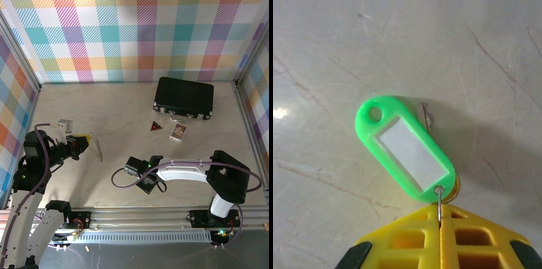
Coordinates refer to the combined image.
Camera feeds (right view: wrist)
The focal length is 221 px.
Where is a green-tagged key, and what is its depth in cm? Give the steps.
Position in the image: (408, 150)
Edge pixels: (364, 102), (446, 196)
Span in pixels = √((446 - 364)² + (196 - 102)²) = 125 px
Real span ≈ 5.1 cm
Distance from the camera = focal length × real span / span in pixels = 221 × 5.1 / 125 = 9.0 cm
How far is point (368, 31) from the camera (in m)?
0.079
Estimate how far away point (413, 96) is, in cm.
8.7
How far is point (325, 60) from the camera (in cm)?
8.0
